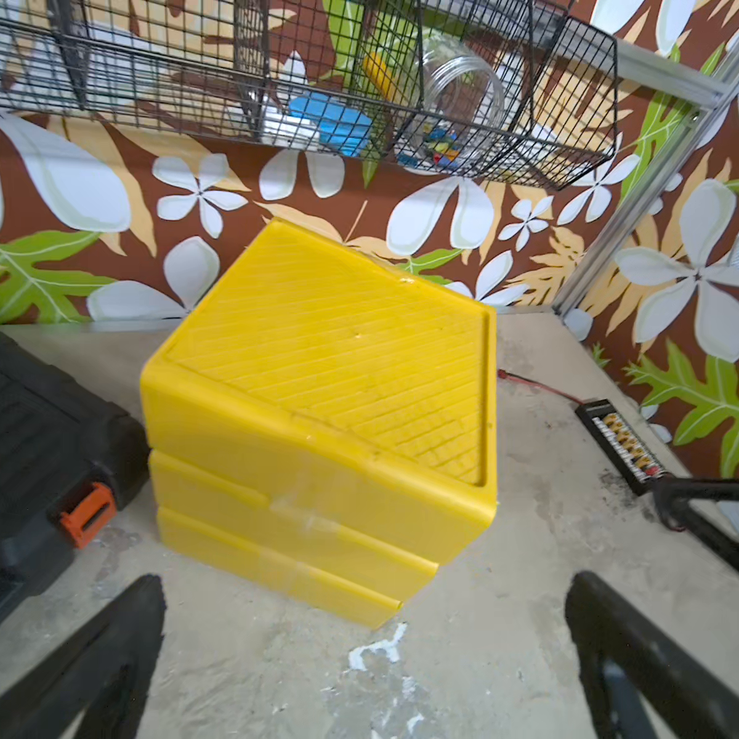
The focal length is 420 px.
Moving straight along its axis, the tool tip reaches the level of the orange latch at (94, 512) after 17.7 cm.
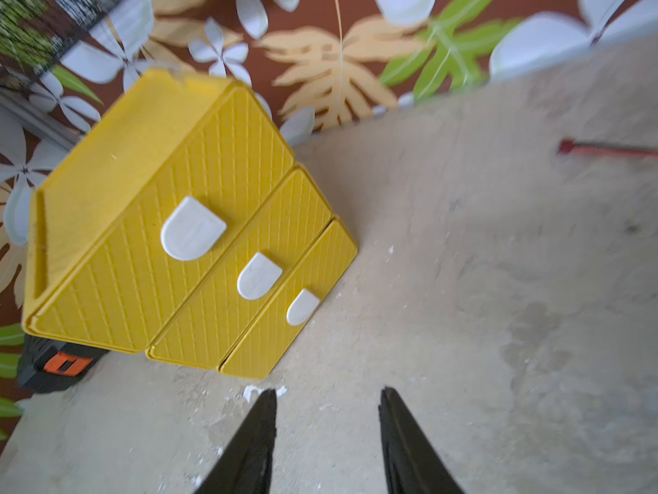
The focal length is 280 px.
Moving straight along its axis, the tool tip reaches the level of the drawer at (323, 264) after 20.1 cm.
